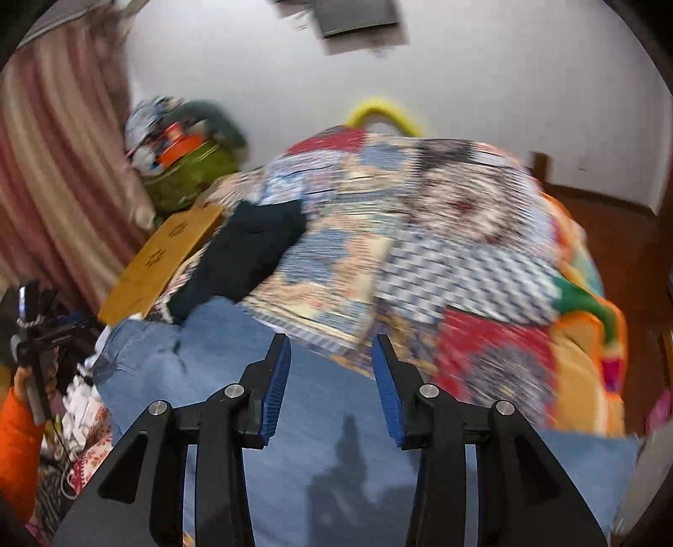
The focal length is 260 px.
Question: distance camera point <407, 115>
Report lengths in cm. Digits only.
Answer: 110.7

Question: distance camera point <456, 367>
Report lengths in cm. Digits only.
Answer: 23.3

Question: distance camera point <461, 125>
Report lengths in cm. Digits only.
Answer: 104.3

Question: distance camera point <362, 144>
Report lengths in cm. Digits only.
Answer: 59.9

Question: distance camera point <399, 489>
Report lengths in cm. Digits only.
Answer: 14.2

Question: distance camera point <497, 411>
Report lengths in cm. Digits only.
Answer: 6.1

